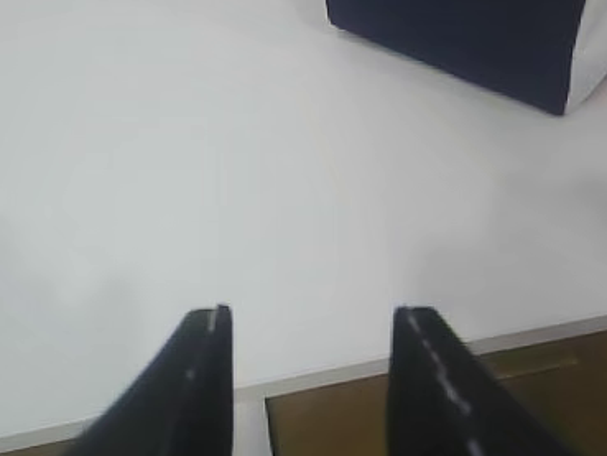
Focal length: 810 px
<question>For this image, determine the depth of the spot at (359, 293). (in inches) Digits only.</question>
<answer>13.9</answer>
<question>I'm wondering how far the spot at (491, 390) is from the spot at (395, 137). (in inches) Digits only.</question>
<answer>12.0</answer>
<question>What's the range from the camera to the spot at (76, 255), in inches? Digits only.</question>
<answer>14.8</answer>
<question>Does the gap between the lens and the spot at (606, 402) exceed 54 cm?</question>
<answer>Yes.</answer>
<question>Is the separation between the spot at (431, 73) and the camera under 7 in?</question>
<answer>No.</answer>
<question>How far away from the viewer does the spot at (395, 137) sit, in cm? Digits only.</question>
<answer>39.2</answer>
